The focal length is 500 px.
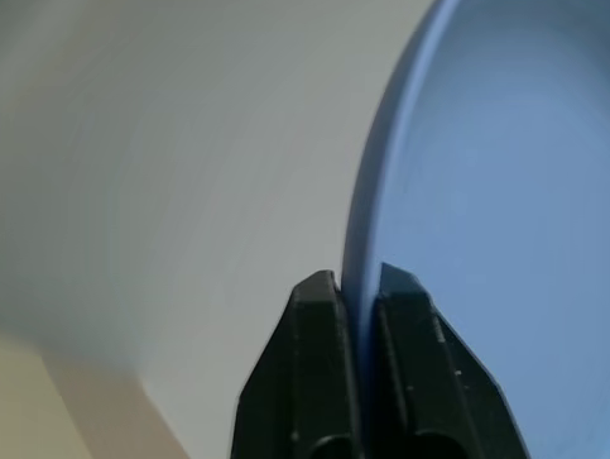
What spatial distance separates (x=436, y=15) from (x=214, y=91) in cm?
81.9

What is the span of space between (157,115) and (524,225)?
0.81m

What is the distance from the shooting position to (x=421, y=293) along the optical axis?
0.08 m

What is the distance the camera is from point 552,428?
148mm

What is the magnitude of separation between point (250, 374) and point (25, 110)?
94.0 cm

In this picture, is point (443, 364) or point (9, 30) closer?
point (443, 364)

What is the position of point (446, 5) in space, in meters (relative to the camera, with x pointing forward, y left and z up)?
(0.092, -0.026, 0.040)

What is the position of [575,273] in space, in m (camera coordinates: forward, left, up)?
(0.152, -0.083, -0.014)

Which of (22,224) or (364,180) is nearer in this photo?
(364,180)

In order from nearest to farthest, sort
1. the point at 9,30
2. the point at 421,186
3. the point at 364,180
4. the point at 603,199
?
the point at 364,180 → the point at 421,186 → the point at 603,199 → the point at 9,30

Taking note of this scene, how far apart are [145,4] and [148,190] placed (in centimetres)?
31.1

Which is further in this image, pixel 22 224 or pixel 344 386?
pixel 22 224

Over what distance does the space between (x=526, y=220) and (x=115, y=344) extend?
892 mm

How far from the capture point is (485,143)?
12.7 centimetres

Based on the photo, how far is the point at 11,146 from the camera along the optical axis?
85.0 centimetres

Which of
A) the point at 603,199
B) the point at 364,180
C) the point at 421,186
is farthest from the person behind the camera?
the point at 603,199

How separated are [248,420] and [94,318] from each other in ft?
3.04

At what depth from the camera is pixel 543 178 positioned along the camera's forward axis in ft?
0.46

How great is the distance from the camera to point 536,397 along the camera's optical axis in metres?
0.14

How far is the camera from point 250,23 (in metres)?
0.85

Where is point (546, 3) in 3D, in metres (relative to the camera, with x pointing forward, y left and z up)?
(0.136, -0.065, 0.060)

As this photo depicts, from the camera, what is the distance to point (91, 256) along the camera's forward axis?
0.88m

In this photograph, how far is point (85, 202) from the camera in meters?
0.86
